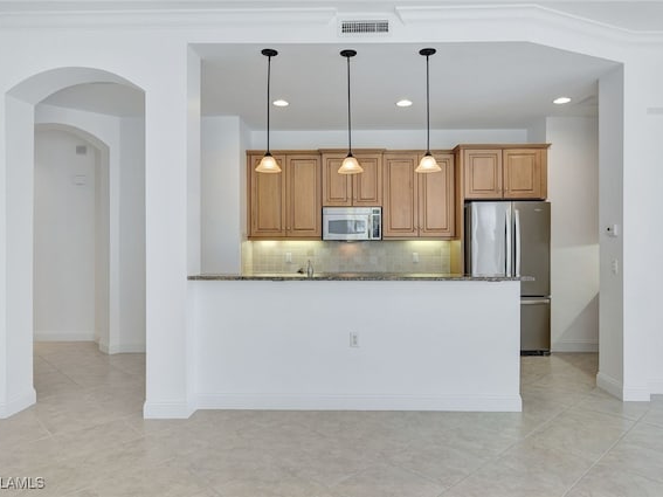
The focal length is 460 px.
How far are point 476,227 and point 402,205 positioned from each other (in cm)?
98

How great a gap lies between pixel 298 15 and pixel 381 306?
7.49 feet

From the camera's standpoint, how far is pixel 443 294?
3.55 meters

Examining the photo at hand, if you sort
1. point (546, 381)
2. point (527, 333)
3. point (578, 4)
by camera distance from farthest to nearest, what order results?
point (527, 333)
point (546, 381)
point (578, 4)

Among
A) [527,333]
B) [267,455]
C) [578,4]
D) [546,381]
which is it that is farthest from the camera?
[527,333]

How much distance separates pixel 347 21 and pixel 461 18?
0.84 m

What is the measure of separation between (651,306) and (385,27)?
321 centimetres

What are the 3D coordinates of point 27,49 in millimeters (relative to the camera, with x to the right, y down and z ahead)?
(-2271, -1486, 3452)

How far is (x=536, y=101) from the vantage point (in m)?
4.94

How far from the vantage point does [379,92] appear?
184 inches

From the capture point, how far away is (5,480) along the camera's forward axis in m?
2.54

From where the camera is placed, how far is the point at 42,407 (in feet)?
12.1

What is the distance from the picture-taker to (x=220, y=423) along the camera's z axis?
329 cm

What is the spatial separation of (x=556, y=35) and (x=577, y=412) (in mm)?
2898

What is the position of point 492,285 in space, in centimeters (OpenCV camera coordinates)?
(125, 29, 352)

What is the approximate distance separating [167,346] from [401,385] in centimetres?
180

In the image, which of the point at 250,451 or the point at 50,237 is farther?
the point at 50,237

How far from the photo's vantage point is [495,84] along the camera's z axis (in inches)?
174

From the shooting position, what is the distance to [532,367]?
487cm

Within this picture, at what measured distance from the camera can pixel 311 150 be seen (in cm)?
609

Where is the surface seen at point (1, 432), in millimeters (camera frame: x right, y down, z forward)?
(-2272, 1265, 3187)

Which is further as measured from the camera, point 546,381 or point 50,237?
point 50,237

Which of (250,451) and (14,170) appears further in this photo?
(14,170)
